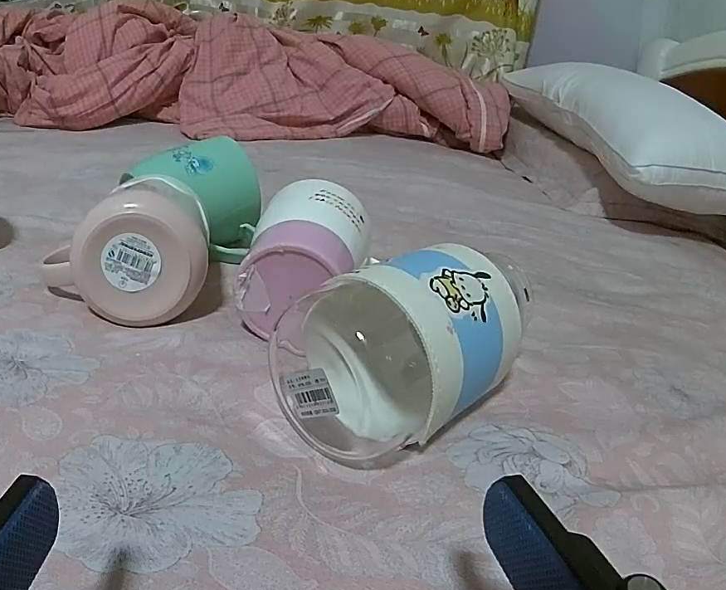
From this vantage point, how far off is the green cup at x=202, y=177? 36.0 cm
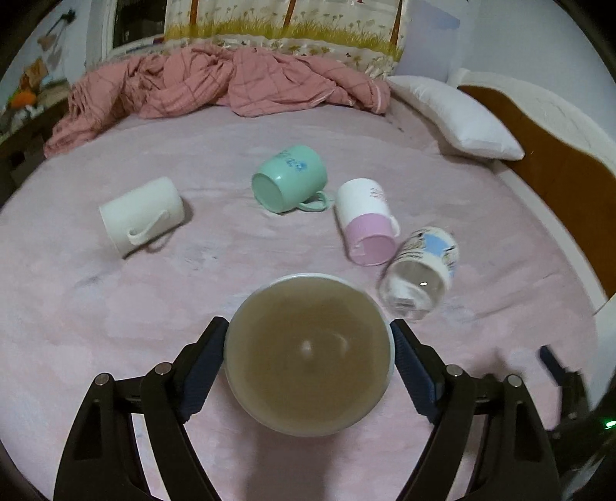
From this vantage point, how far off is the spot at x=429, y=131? 75.5 cm
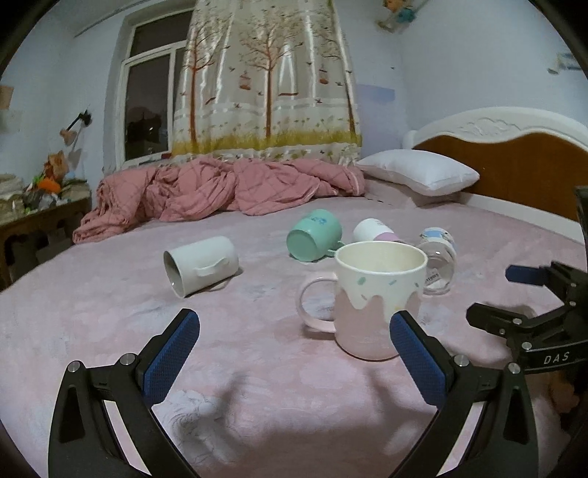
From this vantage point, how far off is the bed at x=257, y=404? 13.8 cm
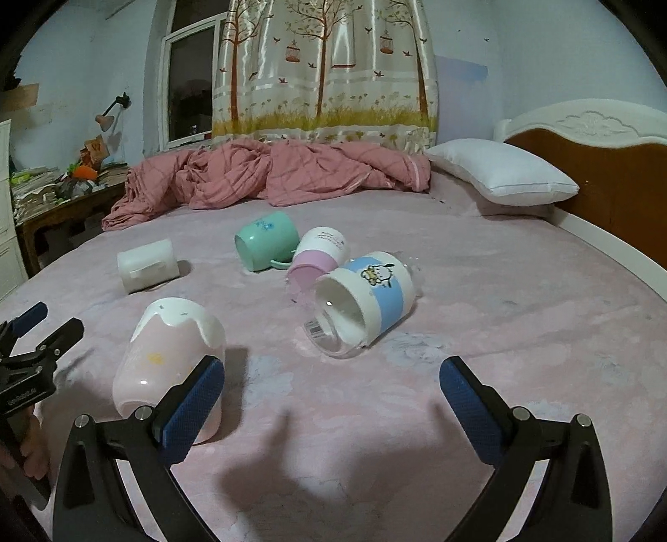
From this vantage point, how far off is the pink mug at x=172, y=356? 13.5 cm
